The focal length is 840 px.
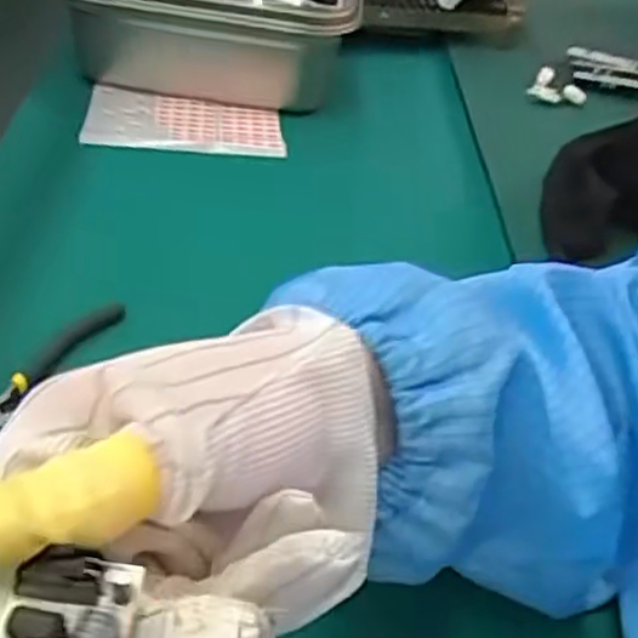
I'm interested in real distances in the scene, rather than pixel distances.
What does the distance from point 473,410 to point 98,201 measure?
52.9 cm

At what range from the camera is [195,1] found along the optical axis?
63.9 cm

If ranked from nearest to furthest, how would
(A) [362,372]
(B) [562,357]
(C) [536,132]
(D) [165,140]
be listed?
(A) [362,372]
(B) [562,357]
(D) [165,140]
(C) [536,132]

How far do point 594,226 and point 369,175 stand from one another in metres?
0.188

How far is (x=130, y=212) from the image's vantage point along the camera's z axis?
2.279 feet

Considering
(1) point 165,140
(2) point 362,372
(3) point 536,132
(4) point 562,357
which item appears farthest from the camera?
(3) point 536,132

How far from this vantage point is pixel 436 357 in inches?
9.17

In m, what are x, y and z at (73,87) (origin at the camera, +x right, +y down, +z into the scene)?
(-0.200, -0.188, 0.674)

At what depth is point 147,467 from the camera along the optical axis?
0.574 ft

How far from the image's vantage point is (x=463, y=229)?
0.649m

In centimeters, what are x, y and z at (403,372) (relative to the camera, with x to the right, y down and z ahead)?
(2.3, 1.5, 23.3)

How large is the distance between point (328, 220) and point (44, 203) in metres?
0.243

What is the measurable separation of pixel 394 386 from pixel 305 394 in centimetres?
3.6

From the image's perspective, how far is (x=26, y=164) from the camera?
0.677 meters

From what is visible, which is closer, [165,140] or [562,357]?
[562,357]

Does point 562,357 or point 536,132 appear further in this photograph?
point 536,132

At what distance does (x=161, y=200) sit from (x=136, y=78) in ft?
0.348

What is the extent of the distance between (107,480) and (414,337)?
10.2cm

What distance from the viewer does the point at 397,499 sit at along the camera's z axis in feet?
0.801

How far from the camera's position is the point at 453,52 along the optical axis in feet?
2.629

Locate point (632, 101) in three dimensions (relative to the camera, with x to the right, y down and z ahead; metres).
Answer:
(0.279, -0.194, 0.748)

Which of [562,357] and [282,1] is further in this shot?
[282,1]

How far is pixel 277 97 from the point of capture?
2.254ft
